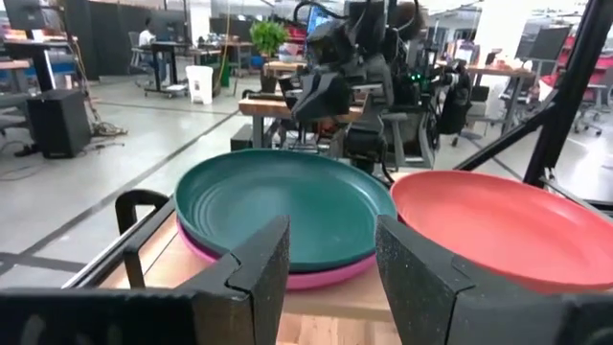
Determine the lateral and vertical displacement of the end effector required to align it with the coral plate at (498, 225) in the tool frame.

You'd move 181 mm right and 99 mm down.

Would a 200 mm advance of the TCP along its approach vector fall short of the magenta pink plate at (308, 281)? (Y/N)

N

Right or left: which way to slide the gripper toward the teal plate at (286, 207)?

That's left.

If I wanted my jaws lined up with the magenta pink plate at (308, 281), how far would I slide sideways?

Best guess: 10 mm left.

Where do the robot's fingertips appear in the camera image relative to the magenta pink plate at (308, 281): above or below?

The robot's fingertips appear above the magenta pink plate at (308, 281) in the camera image.

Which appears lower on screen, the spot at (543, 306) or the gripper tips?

The spot at (543, 306) is lower in the photo.

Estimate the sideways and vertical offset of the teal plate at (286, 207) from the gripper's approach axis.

It's 32 mm left and 80 mm down.

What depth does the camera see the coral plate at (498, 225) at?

Estimated at 310 mm.

